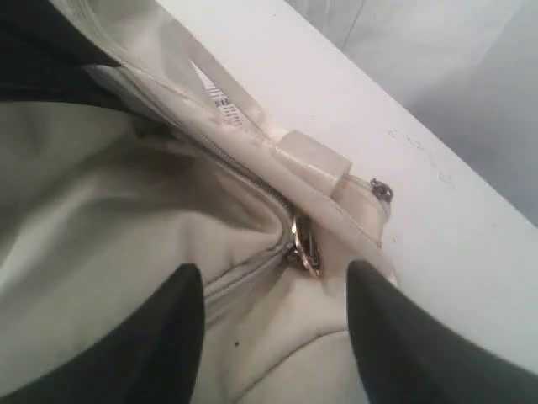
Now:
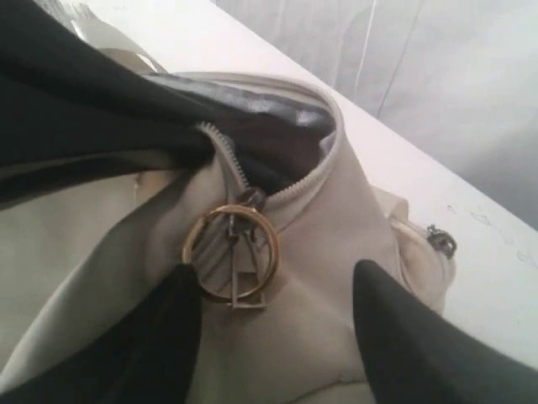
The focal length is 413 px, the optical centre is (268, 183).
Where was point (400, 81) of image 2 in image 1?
[365, 14]
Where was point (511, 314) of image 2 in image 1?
[425, 221]
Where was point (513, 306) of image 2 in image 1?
[428, 216]
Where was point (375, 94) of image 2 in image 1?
[342, 25]
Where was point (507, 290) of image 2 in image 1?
[426, 203]
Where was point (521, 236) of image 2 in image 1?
[446, 161]
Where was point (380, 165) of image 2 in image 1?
[336, 92]
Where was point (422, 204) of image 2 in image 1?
[368, 128]
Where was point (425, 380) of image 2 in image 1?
on the gripper
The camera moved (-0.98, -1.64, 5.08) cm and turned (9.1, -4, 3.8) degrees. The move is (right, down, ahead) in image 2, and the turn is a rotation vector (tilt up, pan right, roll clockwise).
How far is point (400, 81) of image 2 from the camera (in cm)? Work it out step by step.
In image 1: (365, 14)
Lens distortion: small
With the camera's turn undone = (365, 14) rotated by (-9.1, 4, -3.8) degrees = (381, 78)
Disparity in x = 381 - 400 = -19 px
Pixels from centre = 381 - 268 = 113 px
Depth = (focal length * move right - pixels from centre * move ahead) / disparity = (413 * (-0.98) - 113 * 5.08) / (-19) = (-404.74 - 574.04) / (-19) = -978.78 / (-19) = 51.5 cm
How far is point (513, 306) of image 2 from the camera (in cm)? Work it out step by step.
In image 1: (428, 216)
Lens distortion: small
With the camera's turn undone = (428, 216) rotated by (-9.1, 4, -3.8) degrees = (471, 273)
Disparity in x = 471 - 513 = -42 px
Pixels from centre = 471 - 268 = 203 px
Depth = (focal length * move right - pixels from centre * move ahead) / disparity = (413 * (-0.98) - 203 * 5.08) / (-42) = (-404.74 - 1031.24) / (-42) = -1435.98 / (-42) = 34.2 cm
